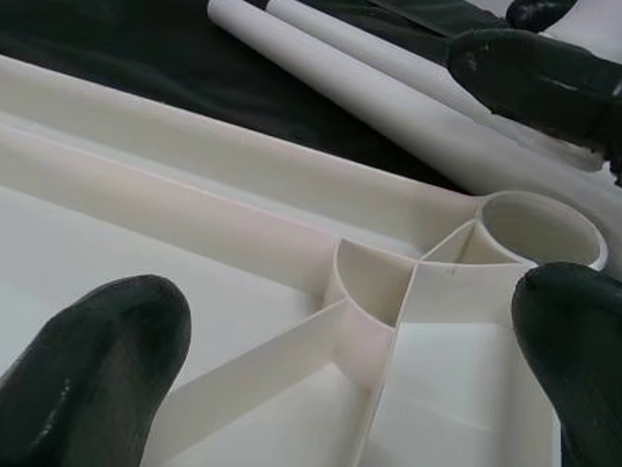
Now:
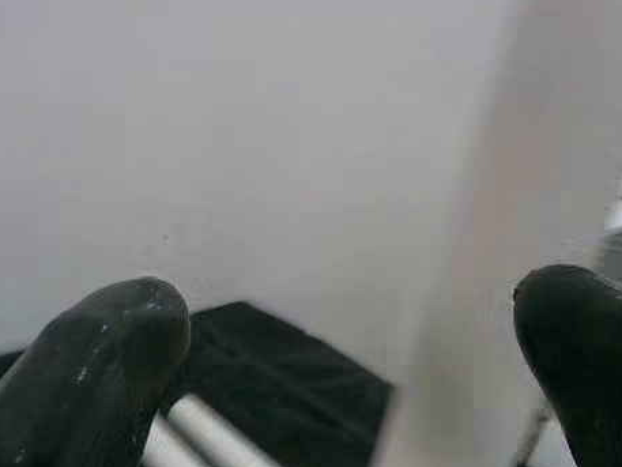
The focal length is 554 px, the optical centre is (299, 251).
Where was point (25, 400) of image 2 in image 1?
on the gripper
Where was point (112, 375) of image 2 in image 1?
on the gripper
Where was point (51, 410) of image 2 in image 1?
on the gripper
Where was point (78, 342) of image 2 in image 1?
on the gripper
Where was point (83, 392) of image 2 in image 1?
on the gripper
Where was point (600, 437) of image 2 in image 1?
on the gripper
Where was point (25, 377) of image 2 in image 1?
on the gripper
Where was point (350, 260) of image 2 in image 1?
out of view
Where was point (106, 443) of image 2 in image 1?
on the gripper
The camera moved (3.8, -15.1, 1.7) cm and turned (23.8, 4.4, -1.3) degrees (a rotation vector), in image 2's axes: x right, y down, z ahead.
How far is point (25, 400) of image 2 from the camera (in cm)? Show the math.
Match in image 1: it moves with the camera, so can't triangulate
Estimated depth ≈ 6.1 cm
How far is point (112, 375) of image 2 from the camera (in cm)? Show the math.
Match in image 1: it moves with the camera, so can't triangulate
Estimated depth ≈ 7.0 cm
